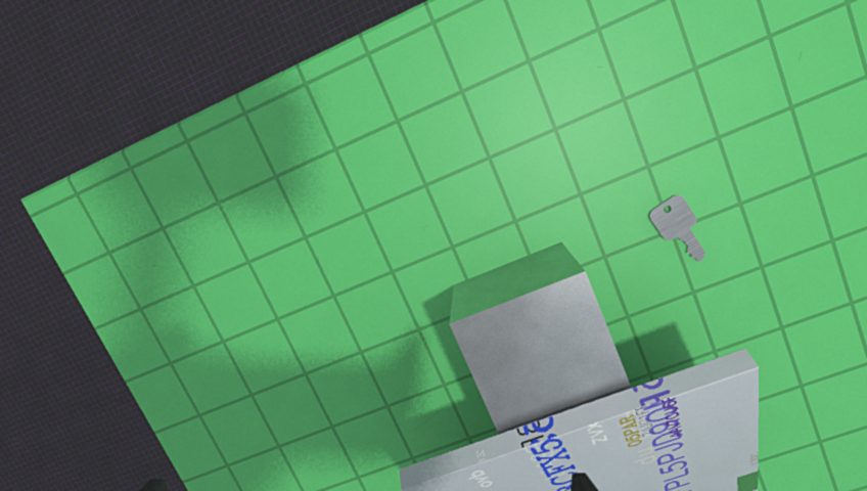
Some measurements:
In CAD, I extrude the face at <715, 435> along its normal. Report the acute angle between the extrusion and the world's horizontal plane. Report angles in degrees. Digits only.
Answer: 60
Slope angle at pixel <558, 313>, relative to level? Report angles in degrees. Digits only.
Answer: 0
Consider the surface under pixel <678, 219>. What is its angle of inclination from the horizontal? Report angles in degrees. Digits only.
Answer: 0
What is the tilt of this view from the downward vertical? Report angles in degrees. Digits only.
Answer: 13
